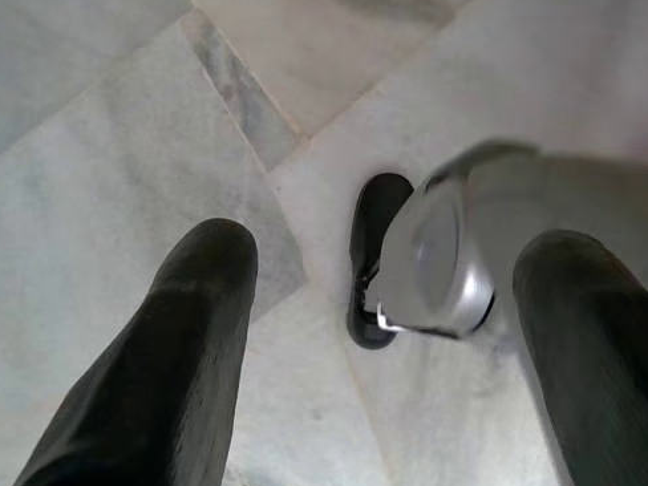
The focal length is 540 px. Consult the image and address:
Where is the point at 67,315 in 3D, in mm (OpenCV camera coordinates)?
(-298, 84, 646)

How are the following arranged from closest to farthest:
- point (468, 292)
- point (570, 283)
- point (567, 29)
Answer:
point (570, 283) → point (468, 292) → point (567, 29)

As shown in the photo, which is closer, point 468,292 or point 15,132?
point 468,292

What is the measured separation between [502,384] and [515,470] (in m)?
0.11

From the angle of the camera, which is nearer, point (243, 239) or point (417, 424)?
point (243, 239)

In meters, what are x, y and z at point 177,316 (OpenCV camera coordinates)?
(-0.019, 0.009, 0.070)

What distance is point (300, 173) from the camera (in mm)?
623

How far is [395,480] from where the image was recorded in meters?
0.64

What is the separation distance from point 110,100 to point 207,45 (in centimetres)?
12.6

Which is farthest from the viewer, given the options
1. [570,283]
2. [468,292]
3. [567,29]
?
[567,29]

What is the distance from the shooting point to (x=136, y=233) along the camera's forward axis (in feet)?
2.09

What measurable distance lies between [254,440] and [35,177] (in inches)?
15.52

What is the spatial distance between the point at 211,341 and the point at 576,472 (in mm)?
57

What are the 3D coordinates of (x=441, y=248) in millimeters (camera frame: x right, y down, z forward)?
(61, 3, 281)

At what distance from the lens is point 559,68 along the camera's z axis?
1.989 ft

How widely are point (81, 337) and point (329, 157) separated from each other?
0.36 m

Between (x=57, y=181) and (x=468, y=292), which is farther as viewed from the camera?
(x=57, y=181)

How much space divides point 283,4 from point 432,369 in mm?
450

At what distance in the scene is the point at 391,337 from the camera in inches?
24.64

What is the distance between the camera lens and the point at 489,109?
0.61 m

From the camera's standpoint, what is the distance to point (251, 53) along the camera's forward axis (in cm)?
61.6

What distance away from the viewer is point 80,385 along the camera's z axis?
6.3 centimetres

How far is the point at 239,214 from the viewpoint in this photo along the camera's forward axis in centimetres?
62.9
